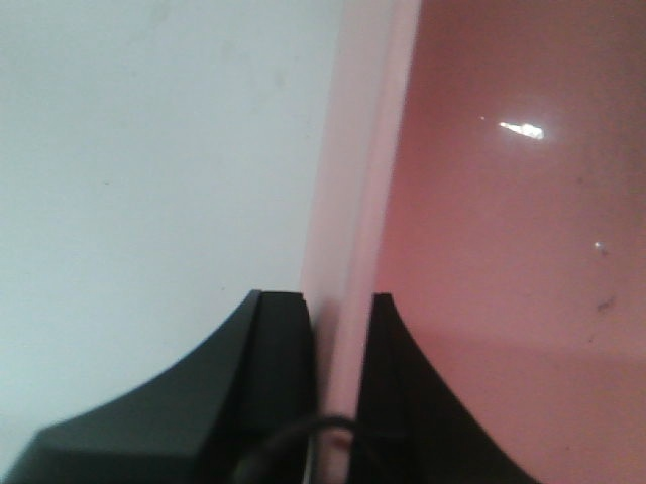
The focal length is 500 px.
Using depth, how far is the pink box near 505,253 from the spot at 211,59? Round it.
They're about 0.17 m apart.
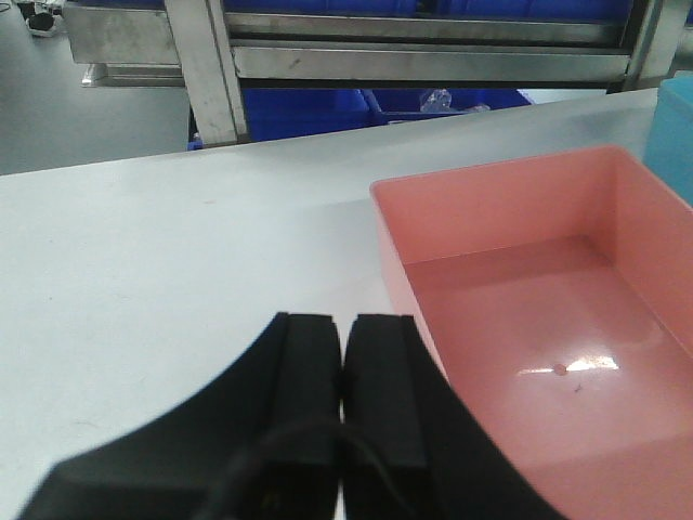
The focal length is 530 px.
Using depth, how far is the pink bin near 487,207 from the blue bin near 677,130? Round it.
They're about 0.25 m apart.
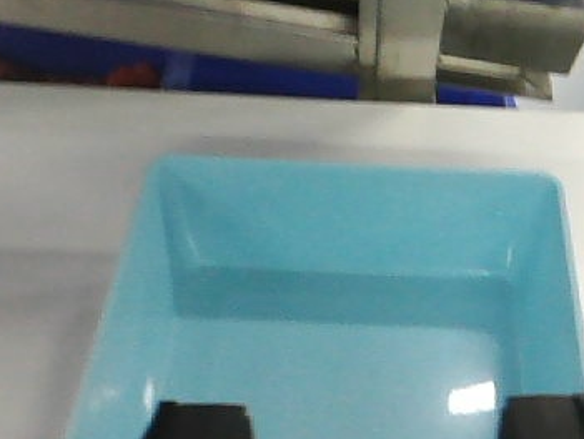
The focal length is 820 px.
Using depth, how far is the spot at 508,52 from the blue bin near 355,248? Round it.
They're about 0.23 m apart.
